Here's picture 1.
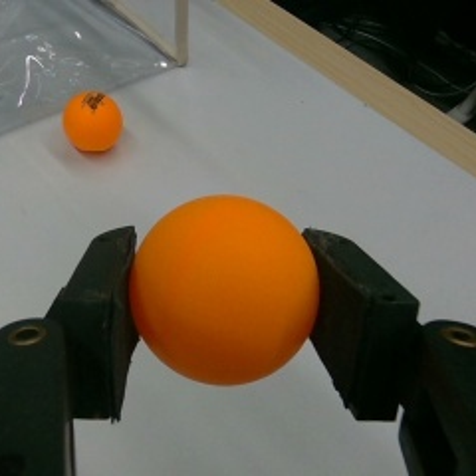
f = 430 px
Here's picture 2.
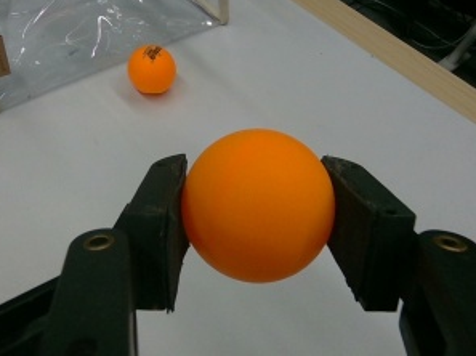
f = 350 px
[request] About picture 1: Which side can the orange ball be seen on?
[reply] Left.
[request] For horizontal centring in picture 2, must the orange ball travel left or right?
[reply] Right.
